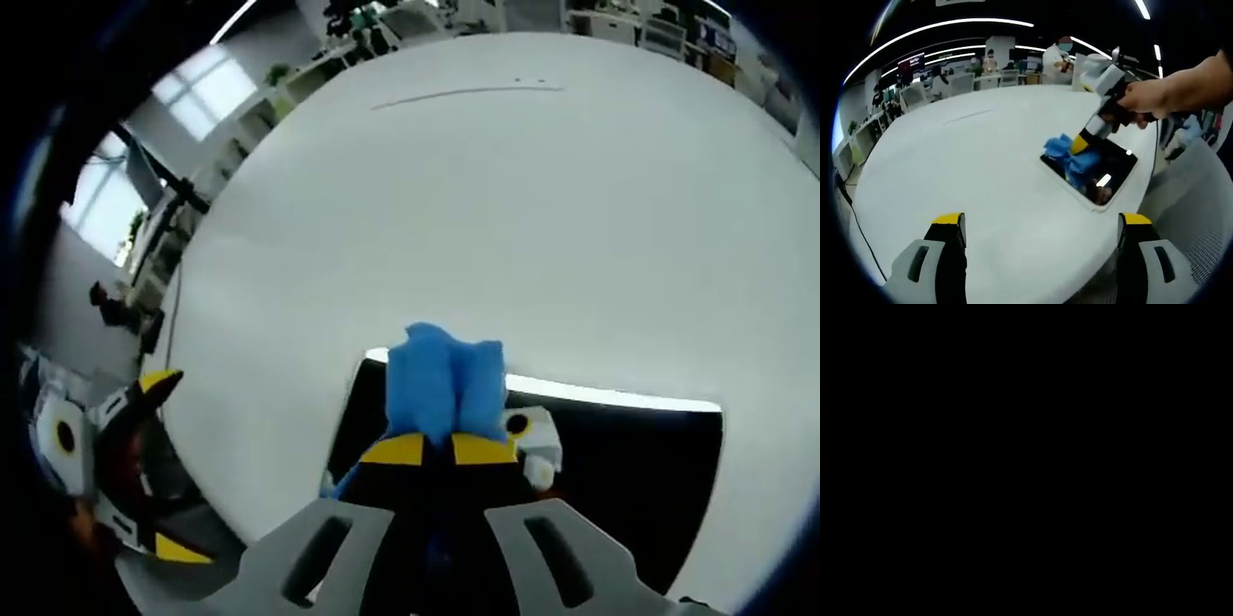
Depth of the table seen at (x=513, y=205) from the viewer?
1) 355 millimeters
2) 183 millimeters

2

Depth of the cloth seen at (x=441, y=379) from the viewer?
1) 34 millimeters
2) 63 millimeters
3) 115 millimeters

3

Depth of the point at (x=504, y=174) from the viewer?
1) 98 millimeters
2) 197 millimeters

2

Depth of the point at (x=245, y=244) from the viewer?
1) 303 millimeters
2) 526 millimeters

1

Depth of the point at (x=382, y=252) from the viewer?
1) 97 millimeters
2) 204 millimeters

2

Depth of the point at (x=456, y=415) from the viewer?
1) 411 millimeters
2) 211 millimeters
3) 109 millimeters
4) 798 millimeters

3

